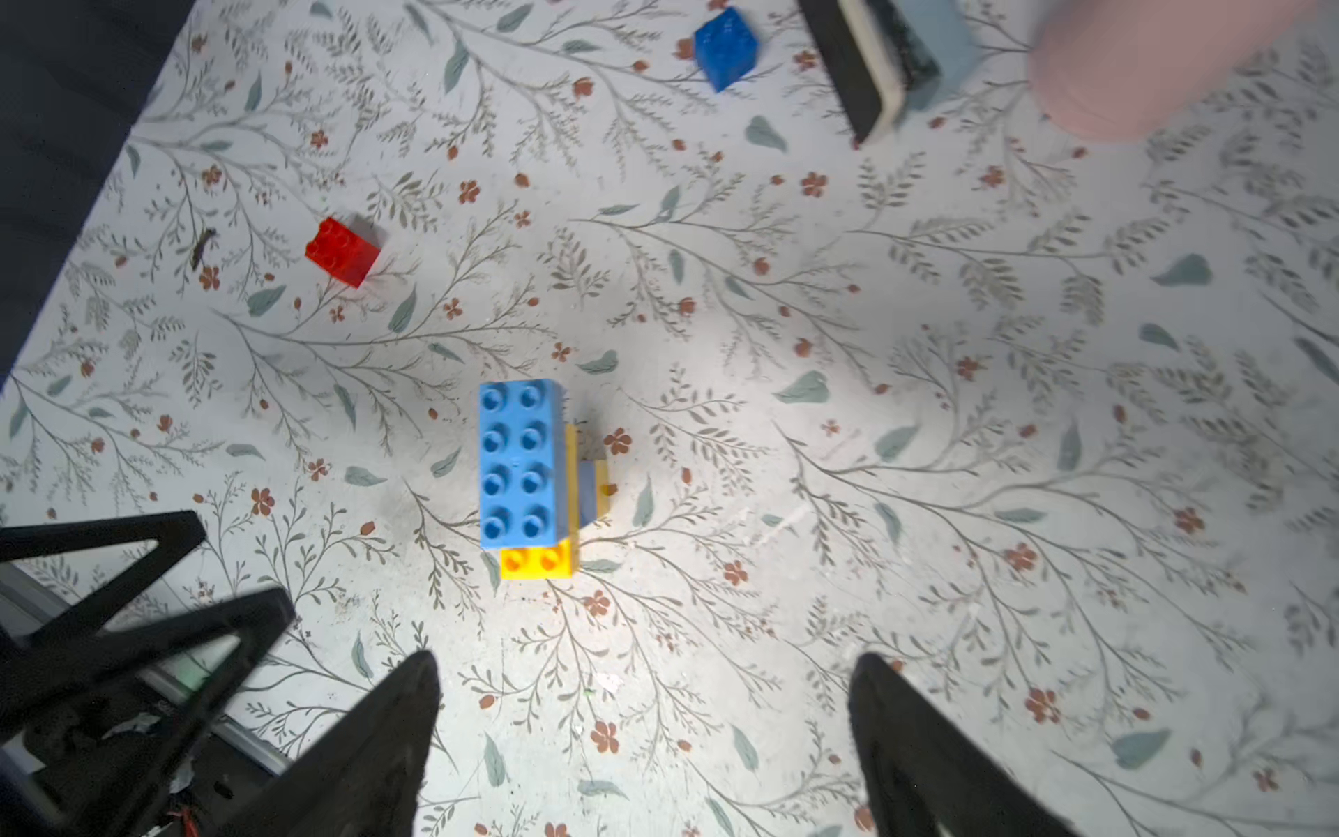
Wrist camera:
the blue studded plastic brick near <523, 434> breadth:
3.5 cm
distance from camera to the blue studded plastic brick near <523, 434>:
19.2 cm
